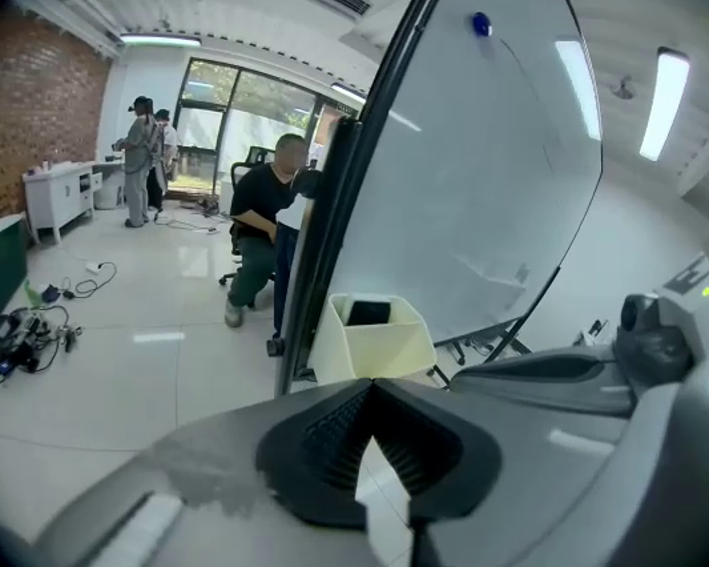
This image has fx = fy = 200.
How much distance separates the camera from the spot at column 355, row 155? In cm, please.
16.5 centimeters
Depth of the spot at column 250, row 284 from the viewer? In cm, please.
123.9 centimeters
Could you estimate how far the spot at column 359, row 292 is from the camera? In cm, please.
26.8 centimeters
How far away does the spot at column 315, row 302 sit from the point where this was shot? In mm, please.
235 millimeters
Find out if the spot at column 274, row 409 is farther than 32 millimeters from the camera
Yes
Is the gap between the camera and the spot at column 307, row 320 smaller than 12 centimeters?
No
